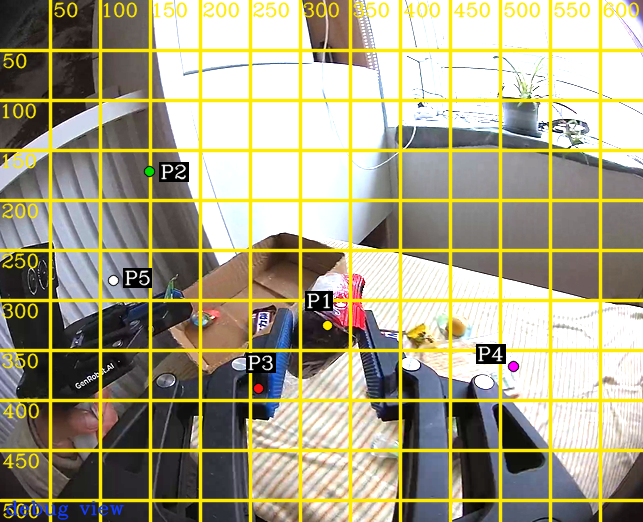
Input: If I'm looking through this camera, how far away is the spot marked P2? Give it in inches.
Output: 14 inches
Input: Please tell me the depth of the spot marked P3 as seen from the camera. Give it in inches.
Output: 3 inches
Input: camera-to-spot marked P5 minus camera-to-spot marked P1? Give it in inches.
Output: 10 inches
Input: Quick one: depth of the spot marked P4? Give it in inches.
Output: 7 inches
